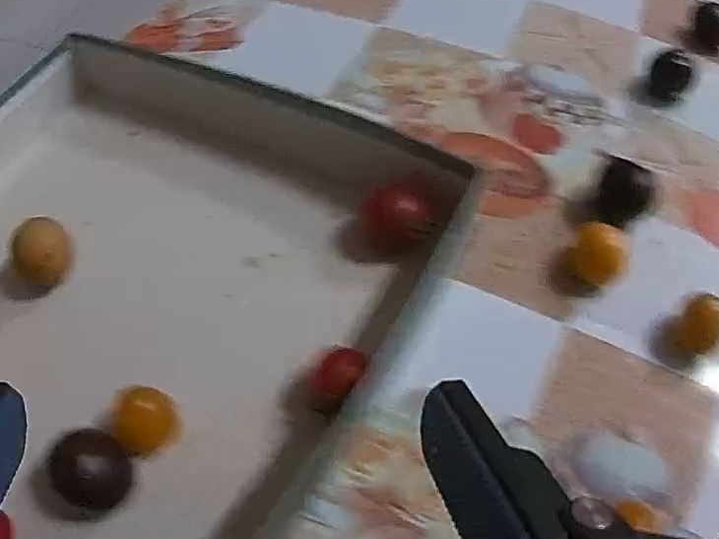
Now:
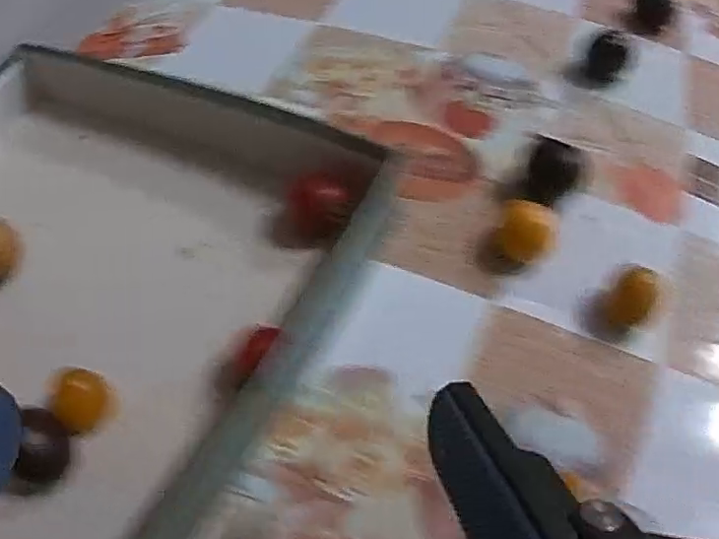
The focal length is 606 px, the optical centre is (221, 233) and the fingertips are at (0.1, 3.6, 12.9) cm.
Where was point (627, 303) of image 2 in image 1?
[696, 330]
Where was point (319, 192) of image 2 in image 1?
[396, 205]
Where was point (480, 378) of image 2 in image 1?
[553, 403]
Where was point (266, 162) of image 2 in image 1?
[329, 167]
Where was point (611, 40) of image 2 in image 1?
[674, 59]
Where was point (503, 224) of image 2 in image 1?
[576, 244]
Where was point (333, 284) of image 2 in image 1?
[419, 305]
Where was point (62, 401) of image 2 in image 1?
[124, 421]
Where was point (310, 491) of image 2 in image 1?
[385, 517]
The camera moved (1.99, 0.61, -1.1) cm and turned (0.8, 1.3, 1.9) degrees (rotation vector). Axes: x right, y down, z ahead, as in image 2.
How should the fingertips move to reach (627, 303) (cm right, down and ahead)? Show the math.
In image 1: (696, 330)
Lens distortion: too large to triangulate
Estimated depth ≈ 16.7 cm
Right of the camera ≈ 13.4 cm
Down from the camera ≈ 2.3 cm
From the fingertips = (right, down, depth) − fingertips = (13.4, 2.3, 16.7) − (0.1, 3.6, 12.9) = (13.3, -1.3, 3.8) cm
Is that point where the fingertips would close? no
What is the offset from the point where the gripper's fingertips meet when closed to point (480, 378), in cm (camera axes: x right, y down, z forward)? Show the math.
In image 1: (553, 403)
Lens distortion: too large to triangulate
Estimated depth ≈ 17.9 cm
Right of the camera ≈ 8.3 cm
Down from the camera ≈ 4.7 cm
From the fingertips = (right, down, depth) − fingertips = (8.3, 4.7, 17.9) − (0.1, 3.6, 12.9) = (8.2, 1.1, 5.0) cm
Is that point where the fingertips would close? no
